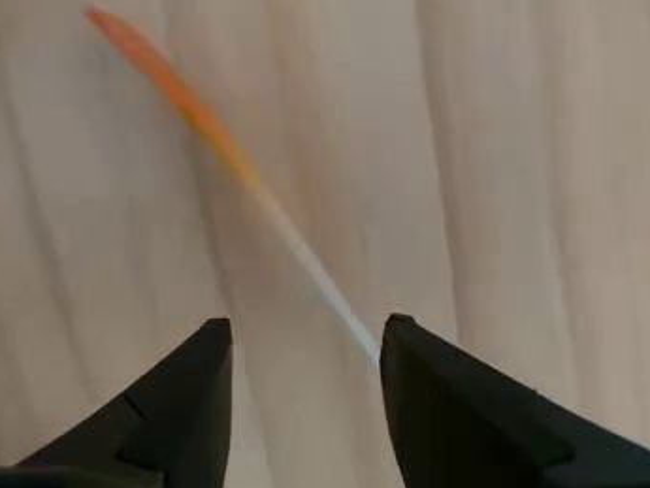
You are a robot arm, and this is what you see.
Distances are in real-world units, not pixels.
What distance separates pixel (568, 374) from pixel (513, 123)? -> 66 millimeters
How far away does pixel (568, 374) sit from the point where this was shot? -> 165 millimeters
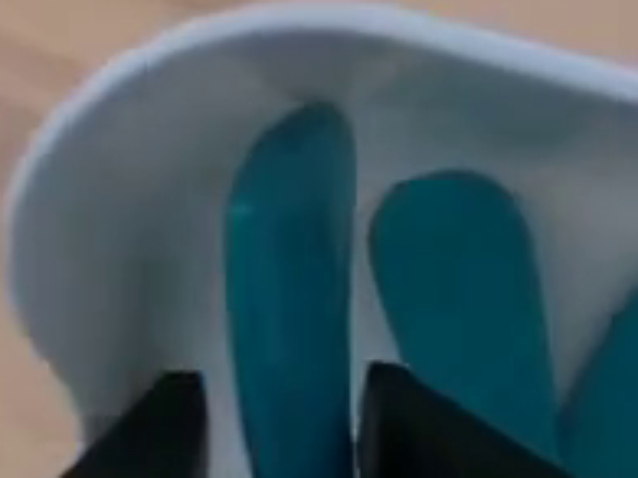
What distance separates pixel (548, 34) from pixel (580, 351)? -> 41 millimeters
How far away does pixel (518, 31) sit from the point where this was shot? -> 142 millimeters
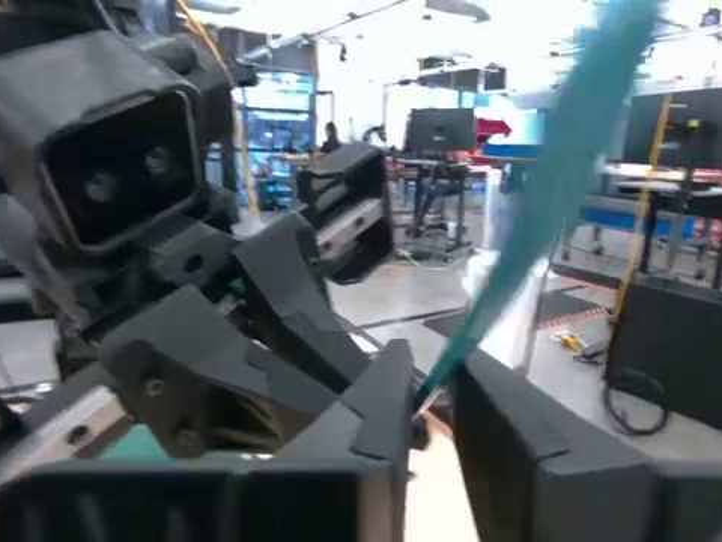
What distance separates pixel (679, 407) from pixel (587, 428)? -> 2494 millimeters
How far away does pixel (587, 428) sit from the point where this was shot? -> 65 millimeters
